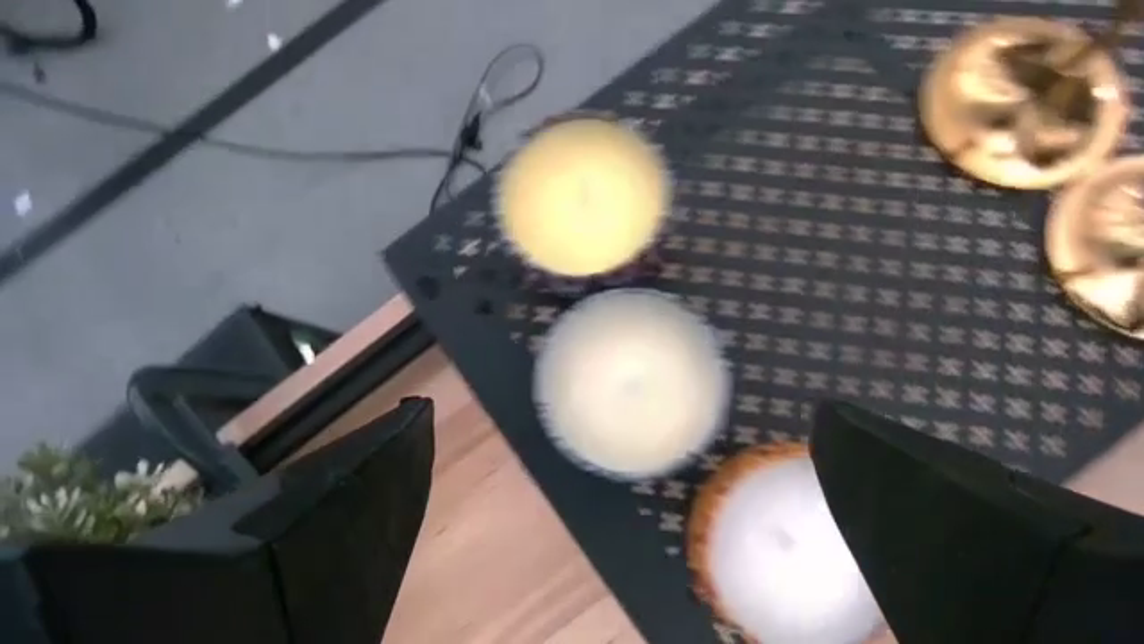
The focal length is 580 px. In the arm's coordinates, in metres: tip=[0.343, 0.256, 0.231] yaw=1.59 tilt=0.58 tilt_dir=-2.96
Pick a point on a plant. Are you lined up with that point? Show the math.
Plant: at (61, 507)
Going straight down, the gripper lands at: (635, 440)
Error right in the picture ≈ -0.217 m
Error up in the picture ≈ -0.023 m
Picture right, in the arm's axes = (cos(yaw), sin(yaw)) = (cos(1.59), sin(1.59)) = (-0.019, 1.000)
Picture up, in the arm's axes = (-sin(yaw), cos(yaw)) = (-1.000, -0.019)
Move = error right × picture right + error up × picture up = -0.217 × (-0.019, 1.000) + (-0.023) × (-1.000, -0.019) = (0.027, -0.217) m
Target = tip + move = (0.343, 0.256) + (0.027, -0.217) = (0.370, 0.039) m
Length of the move = √(0.027² + (-0.217)²) = 0.219 m
Lined up (within 0.02 m)? 0.219 ≥ 0.02, so no
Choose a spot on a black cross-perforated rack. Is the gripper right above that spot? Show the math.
Black cross-perforated rack: at (855, 262)
Going straight down, the gripper lands at: (635, 440)
Error right in the picture ≈ 0.082 m
Error up in the picture ≈ 0.065 m
Picture right, in the arm's axes = (cos(yaw), sin(yaw)) = (cos(1.59), sin(1.59)) = (-0.019, 1.000)
Picture up, in the arm's axes = (-sin(yaw), cos(yaw)) = (-1.000, -0.019)
Move = error right × picture right + error up × picture up = 0.082 × (-0.019, 1.000) + 0.065 × (-1.000, -0.019) = (-0.067, 0.081) m
Target = tip + move = (0.343, 0.256) + (-0.067, 0.081) = (0.276, 0.337) m
Length of the move = √((-0.067)² + 0.081²) = 0.105 m
Lined up (within 0.02 m)? 0.105 ≥ 0.02, so no
